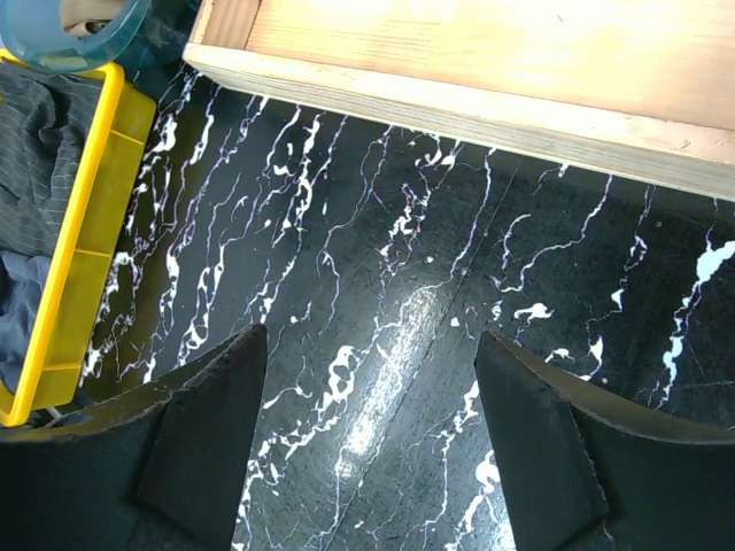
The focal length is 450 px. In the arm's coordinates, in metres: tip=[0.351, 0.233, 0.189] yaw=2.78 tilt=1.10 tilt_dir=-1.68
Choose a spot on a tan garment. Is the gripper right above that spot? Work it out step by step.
Tan garment: at (83, 16)
Going straight down, the gripper lands at: (484, 348)
Offset right in the image ≈ -0.316 m
Offset up in the image ≈ 0.295 m
Image right, in the arm's axes = (cos(yaw), sin(yaw)) = (cos(2.78), sin(2.78)) = (-0.935, 0.354)
Image up, in the arm's axes = (-sin(yaw), cos(yaw)) = (-0.354, -0.935)
Move = offset right × image right + offset up × image up = -0.316 × (-0.935, 0.354) + 0.295 × (-0.354, -0.935) = (0.191, -0.388) m
Goal = tip + move = (0.351, 0.233) + (0.191, -0.388) = (0.542, -0.155) m
Length of the move = √(0.191² + (-0.388)²) = 0.432 m
Lined up (within 0.02 m)? 0.432 ≥ 0.02, so no
